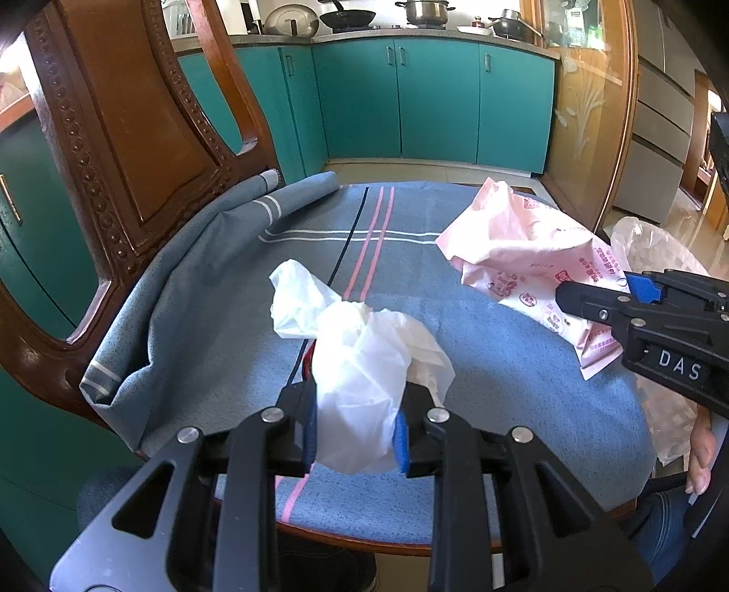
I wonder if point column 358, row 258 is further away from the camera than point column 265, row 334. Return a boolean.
true

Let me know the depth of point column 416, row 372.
3.9 inches

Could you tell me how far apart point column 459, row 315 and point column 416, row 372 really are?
4.7 inches

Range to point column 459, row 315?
8.0 inches

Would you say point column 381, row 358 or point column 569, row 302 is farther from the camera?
point column 569, row 302

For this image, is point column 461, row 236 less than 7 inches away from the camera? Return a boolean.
true

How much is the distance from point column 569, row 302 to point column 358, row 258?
7.3 inches

